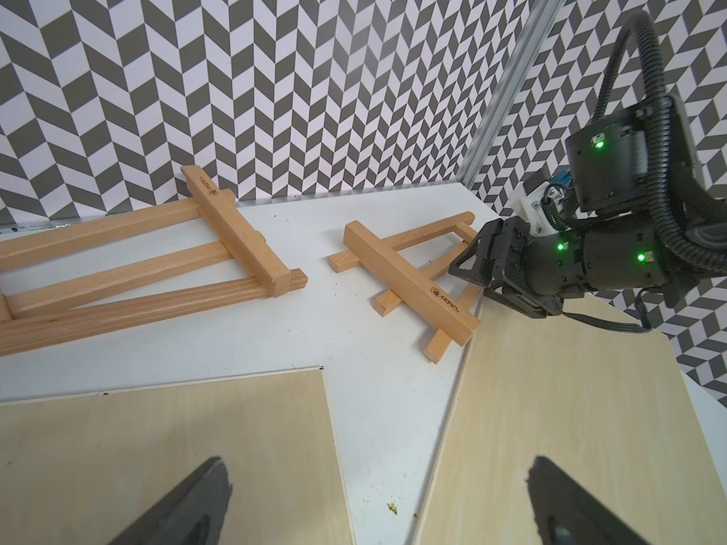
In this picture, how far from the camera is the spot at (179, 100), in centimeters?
33.4 cm
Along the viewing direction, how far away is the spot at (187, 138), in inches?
14.2 in
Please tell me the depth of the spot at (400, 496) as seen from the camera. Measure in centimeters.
23.4 cm
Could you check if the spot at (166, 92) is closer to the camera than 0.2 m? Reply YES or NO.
NO
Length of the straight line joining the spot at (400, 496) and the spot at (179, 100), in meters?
0.424 m
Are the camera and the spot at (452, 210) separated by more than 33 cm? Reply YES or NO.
YES
